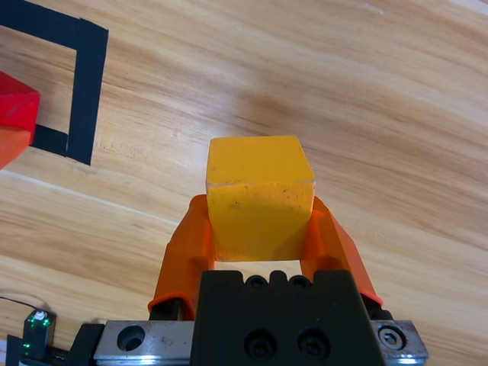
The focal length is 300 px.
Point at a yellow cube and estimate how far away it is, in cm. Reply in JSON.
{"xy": [260, 177], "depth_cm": 11.0}
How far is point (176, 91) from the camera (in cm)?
21.3
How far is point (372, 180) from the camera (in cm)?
23.4
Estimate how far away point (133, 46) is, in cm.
20.3
